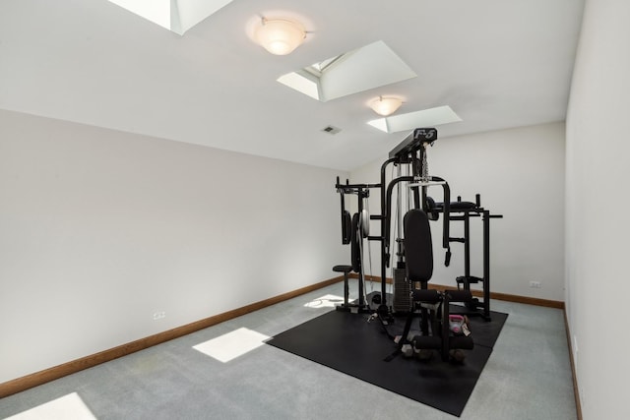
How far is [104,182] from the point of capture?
3111 mm

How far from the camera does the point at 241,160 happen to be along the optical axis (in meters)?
4.50

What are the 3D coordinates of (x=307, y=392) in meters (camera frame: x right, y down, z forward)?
(-0.06, 1.49, 2.52)

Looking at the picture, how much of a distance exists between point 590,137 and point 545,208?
3395 millimetres

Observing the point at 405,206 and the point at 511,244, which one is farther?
the point at 405,206

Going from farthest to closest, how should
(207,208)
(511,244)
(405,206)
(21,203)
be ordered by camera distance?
(405,206), (511,244), (207,208), (21,203)

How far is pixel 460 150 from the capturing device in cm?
532

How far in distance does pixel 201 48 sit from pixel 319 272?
4374 millimetres

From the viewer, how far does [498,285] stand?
4996mm

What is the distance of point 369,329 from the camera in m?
3.87

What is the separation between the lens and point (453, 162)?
539 cm

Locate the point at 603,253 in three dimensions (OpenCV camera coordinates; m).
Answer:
(1.27, 0.19, 1.36)

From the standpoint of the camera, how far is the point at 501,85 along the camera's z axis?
10.8ft

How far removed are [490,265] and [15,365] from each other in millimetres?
5872

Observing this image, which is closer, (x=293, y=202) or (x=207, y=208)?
(x=207, y=208)

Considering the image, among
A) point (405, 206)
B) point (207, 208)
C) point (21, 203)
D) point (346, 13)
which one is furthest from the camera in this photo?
point (405, 206)

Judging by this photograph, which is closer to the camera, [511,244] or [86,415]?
[86,415]

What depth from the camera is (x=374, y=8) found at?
212 cm

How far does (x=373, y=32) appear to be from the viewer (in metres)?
2.40

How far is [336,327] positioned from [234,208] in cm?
212

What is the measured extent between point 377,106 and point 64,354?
4046 mm

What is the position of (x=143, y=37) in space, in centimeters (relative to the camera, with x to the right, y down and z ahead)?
(-127, -127, 229)

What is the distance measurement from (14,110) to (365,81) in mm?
3193
